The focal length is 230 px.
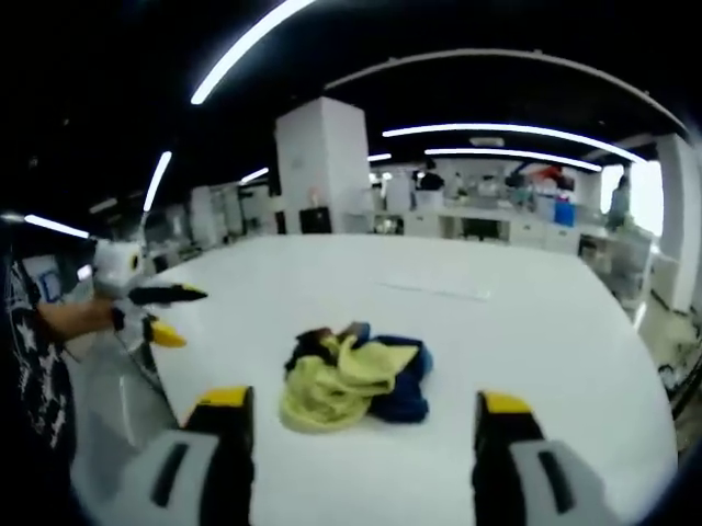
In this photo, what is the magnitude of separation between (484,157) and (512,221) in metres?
4.722

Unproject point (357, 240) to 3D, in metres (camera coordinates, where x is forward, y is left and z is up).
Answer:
(1.236, 0.015, 0.240)

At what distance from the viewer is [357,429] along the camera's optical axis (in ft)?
0.774

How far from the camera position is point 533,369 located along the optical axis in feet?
0.870

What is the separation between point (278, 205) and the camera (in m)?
3.316

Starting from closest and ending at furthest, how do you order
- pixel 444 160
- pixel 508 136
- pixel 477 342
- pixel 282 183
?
pixel 477 342 → pixel 282 183 → pixel 508 136 → pixel 444 160

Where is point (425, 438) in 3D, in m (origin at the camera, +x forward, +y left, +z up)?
(0.211, -0.074, -0.175)

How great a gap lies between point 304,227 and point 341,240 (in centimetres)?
183.9

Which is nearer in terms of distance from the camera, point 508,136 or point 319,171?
point 319,171

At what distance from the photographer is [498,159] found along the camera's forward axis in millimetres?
4824

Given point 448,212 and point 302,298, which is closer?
point 302,298

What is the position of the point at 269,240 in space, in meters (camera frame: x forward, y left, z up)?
(1.638, 0.689, 0.336)

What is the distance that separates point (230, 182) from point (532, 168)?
819.5 cm

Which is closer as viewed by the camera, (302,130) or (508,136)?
(302,130)

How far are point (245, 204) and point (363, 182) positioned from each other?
4.074m

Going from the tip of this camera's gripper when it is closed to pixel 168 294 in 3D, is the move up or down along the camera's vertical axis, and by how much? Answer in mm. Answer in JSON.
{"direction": "up", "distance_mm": 40}

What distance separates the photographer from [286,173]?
9.816ft

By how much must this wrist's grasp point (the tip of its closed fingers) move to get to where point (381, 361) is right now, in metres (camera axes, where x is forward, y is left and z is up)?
(0.132, -0.014, -0.035)

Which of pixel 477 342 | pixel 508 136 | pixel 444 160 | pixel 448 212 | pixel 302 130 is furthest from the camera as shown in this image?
pixel 444 160

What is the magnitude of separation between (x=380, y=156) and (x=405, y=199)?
161.17 inches

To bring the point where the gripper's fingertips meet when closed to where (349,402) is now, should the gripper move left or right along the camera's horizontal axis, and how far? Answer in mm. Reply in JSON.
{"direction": "left", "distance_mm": 24}

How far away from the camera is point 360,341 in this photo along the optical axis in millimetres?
315

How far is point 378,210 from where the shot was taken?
2736 millimetres

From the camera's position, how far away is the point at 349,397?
0.815 feet

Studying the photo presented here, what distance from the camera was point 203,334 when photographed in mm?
455

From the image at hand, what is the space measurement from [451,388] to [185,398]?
0.418 m

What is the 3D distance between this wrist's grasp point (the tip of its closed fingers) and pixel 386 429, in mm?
157
